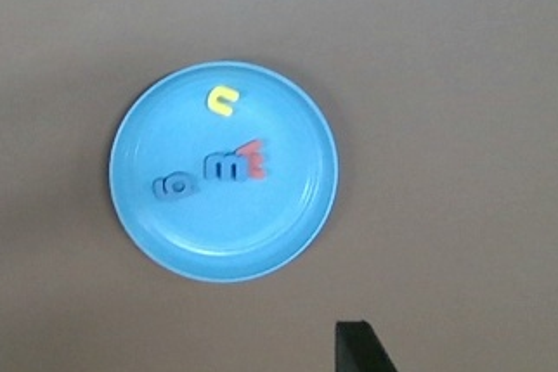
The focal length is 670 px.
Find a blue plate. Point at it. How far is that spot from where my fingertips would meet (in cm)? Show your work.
Where the fingertips would meet: at (139, 333), depth ≈ 16.4 cm
Blue plate: at (224, 156), depth ≈ 60.0 cm
Forward = object depth − fingertip depth = 60.0 − 16.4 = 43.6 cm
Right of the fingertips ≈ 4.7 cm
Down from the fingertips ≈ 0.0 cm
Distance = √(forward² + right² + down²) = √(43.6² + 4.7² + 0.0²) = 43.9 cm
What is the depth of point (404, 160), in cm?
60.3
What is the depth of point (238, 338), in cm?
62.9
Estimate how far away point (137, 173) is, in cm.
59.9
